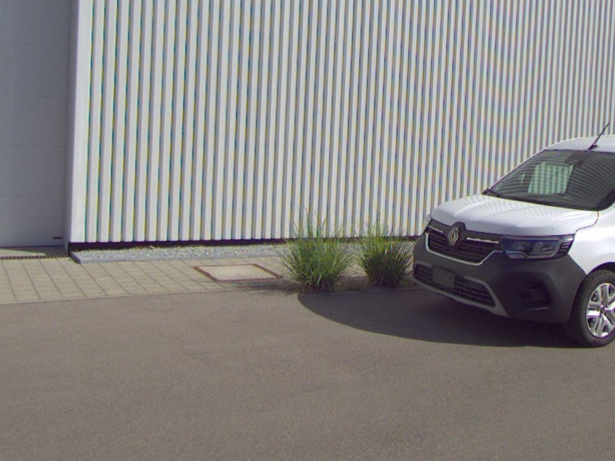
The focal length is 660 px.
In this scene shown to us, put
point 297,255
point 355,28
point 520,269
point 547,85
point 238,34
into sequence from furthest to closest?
point 547,85
point 355,28
point 238,34
point 297,255
point 520,269

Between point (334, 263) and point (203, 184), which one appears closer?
point (334, 263)

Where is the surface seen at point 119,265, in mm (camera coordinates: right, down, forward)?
(-2114, 379, 7487)

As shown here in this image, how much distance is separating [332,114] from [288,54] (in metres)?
1.08

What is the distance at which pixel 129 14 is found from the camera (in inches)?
318

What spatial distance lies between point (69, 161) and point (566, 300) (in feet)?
19.0

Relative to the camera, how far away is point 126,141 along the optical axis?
325 inches

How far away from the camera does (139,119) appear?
8.33 m

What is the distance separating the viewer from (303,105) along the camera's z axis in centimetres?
942

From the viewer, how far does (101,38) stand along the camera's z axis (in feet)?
26.2

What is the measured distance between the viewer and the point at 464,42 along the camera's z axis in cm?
1073

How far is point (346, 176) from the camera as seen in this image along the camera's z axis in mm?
9916

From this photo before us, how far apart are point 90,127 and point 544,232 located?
5.44m

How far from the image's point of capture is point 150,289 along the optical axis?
6527 millimetres

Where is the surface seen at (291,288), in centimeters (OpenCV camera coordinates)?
(-16, 57, 688)

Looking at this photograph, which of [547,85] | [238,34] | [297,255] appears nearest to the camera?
[297,255]

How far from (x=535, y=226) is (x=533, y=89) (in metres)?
6.93

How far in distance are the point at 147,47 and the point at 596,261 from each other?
18.8 ft

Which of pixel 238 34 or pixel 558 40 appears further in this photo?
pixel 558 40

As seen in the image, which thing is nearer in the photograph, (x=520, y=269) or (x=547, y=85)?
(x=520, y=269)

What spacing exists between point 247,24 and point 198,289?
12.8 ft

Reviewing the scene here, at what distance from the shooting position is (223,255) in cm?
846

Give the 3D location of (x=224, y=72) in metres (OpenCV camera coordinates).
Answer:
(-1.12, -2.03, 8.75)
